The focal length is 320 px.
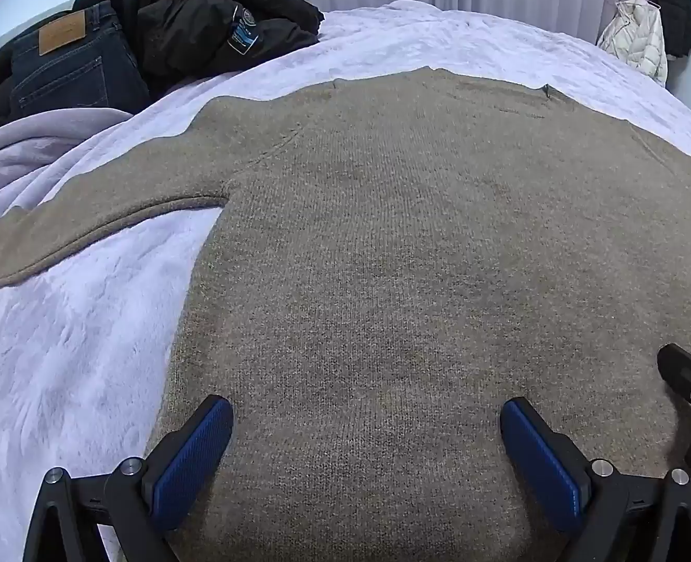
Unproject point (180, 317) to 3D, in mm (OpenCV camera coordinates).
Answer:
(-69, 14, 122)

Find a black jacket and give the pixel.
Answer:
(217, 19)

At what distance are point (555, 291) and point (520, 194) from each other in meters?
0.068

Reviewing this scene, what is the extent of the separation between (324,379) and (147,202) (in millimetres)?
163

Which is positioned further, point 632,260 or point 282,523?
point 632,260

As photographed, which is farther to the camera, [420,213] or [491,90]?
[491,90]

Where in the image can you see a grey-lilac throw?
(14, 154)

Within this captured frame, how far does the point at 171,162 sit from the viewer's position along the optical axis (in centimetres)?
21.0

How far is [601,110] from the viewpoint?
0.258 meters

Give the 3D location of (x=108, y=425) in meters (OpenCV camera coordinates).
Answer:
(-0.094, 0.053, 0.090)

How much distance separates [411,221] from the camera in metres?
0.144

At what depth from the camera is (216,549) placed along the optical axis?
67 millimetres

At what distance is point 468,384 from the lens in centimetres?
9.3

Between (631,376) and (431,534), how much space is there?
3.72 inches

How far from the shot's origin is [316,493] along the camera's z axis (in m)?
0.077

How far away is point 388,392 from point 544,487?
0.183 ft

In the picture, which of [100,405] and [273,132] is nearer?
[100,405]

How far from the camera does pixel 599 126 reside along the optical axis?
228 mm

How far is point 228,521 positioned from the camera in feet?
0.238

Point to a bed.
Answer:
(77, 366)
